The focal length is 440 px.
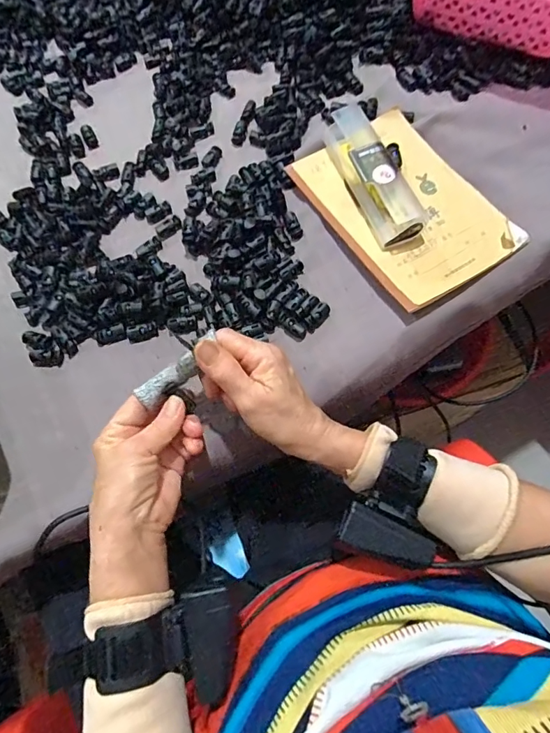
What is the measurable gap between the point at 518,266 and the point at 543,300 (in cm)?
38.6

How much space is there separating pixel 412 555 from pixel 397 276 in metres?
0.24

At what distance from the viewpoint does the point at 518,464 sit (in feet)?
3.15

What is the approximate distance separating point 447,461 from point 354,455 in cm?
6.9

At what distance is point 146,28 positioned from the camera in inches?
21.87

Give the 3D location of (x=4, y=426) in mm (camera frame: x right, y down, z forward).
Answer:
(-233, 52, 381)

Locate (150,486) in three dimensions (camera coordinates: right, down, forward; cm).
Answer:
(-8.7, 8.4, 31.0)

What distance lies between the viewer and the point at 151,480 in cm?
31.1

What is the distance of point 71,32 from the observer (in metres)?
0.55

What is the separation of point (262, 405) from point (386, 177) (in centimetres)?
25.6

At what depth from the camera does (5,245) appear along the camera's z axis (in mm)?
448

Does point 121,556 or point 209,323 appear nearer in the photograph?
point 121,556

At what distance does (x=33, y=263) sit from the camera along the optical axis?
43.2cm

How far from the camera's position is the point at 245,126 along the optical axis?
503 mm

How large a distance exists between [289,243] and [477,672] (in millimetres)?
368

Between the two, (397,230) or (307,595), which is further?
(397,230)

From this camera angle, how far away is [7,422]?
0.38 metres

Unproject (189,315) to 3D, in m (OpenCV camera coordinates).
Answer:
(-0.079, -0.047, 0.408)

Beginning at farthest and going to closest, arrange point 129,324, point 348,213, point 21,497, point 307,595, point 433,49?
1. point 433,49
2. point 348,213
3. point 129,324
4. point 21,497
5. point 307,595

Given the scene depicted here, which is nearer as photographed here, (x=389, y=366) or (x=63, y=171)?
(x=389, y=366)

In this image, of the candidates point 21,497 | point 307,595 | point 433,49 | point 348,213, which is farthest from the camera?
point 433,49

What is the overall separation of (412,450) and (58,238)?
384mm

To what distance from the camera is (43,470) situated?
365mm
